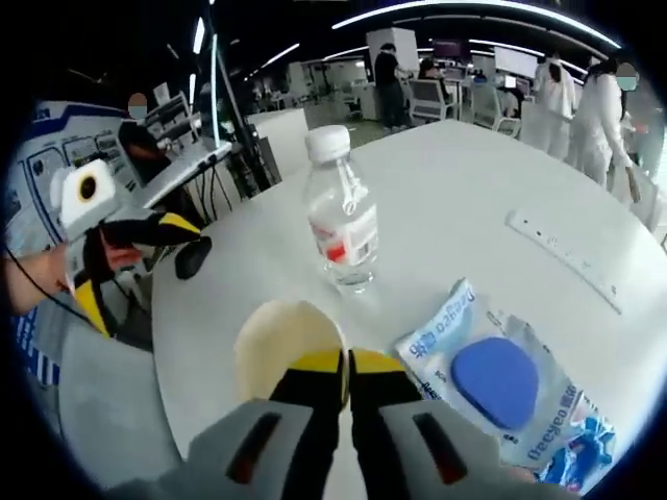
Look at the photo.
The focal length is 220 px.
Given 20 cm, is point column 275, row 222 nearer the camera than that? no
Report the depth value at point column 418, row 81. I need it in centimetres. 184.0 cm
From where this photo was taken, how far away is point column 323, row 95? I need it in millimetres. 4357 mm
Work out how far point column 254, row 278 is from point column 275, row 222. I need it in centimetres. 12.7 cm
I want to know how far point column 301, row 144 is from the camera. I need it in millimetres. 1763 mm
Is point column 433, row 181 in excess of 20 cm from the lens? yes
